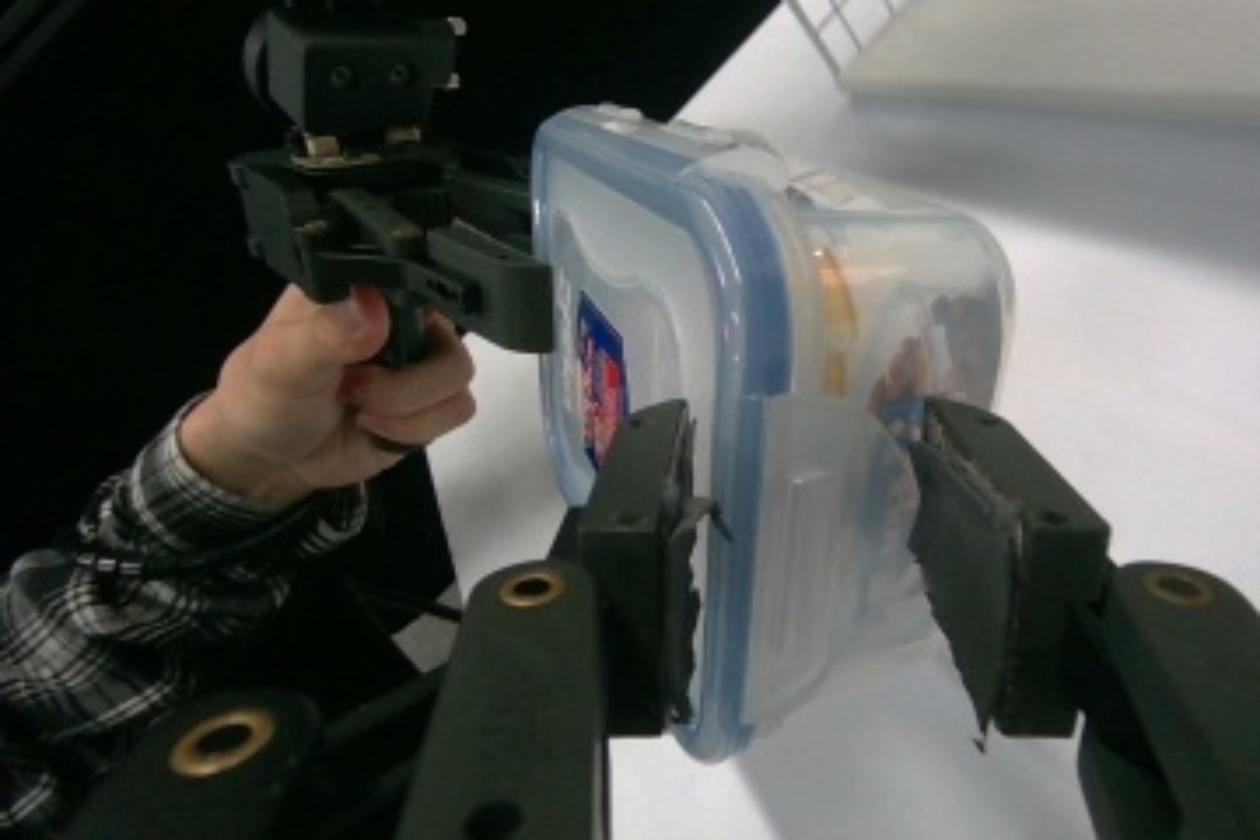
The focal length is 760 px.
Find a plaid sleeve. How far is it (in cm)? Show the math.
Pixel: (166, 579)
Opposite edges: (72, 541), (187, 667)
Span in the image = sqrt((187 - 72)^2 + (667 - 541)^2) = 171 px
True span: about 7.1 cm
Depth = focal length * true span / span in the image = 760 * 7.1 / 171 = 31.6 cm
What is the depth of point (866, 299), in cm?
9.9
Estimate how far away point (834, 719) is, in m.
0.193
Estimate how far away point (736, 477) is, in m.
0.093
